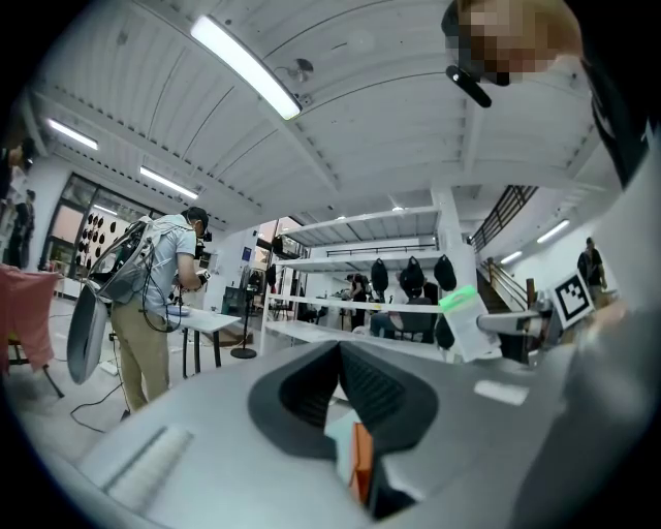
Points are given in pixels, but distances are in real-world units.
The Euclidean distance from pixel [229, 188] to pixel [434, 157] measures 11.7 feet.
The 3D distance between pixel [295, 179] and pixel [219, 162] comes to 4.3 feet.
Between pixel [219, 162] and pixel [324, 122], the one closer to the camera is pixel [324, 122].
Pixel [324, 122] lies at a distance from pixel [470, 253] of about 12.2 feet.
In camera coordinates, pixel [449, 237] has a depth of 3.6 feet.
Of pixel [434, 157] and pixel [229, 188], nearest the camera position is pixel [434, 157].
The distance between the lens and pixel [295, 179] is 7.9 feet.
